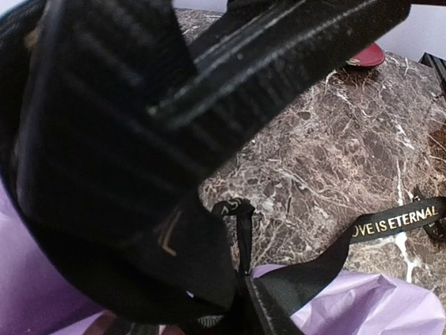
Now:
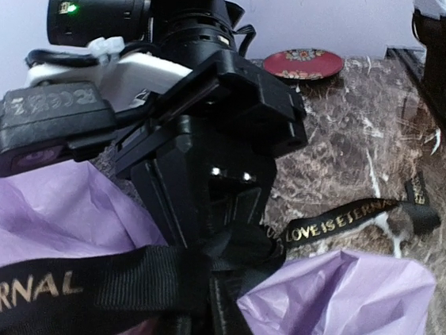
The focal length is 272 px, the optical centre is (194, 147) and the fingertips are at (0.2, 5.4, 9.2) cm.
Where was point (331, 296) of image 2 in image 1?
[363, 320]
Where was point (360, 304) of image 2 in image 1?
[381, 329]
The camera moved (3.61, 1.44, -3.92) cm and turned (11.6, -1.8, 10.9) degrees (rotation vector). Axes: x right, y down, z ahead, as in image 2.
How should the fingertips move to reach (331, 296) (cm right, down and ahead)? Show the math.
Match in image 1: (363, 320)
Lens distortion: too large to triangulate
Depth: about 11.8 cm
Right of the camera: about 7.4 cm
Down from the camera: about 8.0 cm
From the fingertips = (right, down, depth) - fingertips = (7.4, 8.0, 11.8) - (0.2, 5.4, 9.2) = (7.2, 2.6, 2.6) cm
If I closed now, would that point be between the fingertips? no
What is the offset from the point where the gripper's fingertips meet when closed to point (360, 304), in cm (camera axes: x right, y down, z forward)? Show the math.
Match in image 1: (381, 329)
Lens distortion: too large to triangulate
Depth: about 11.4 cm
Right of the camera: about 9.2 cm
Down from the camera: about 8.7 cm
From the fingertips = (right, down, depth) - fingertips = (9.2, 8.7, 11.4) - (0.2, 5.4, 9.2) = (9.0, 3.3, 2.2) cm
If I closed now, would that point be between the fingertips? no
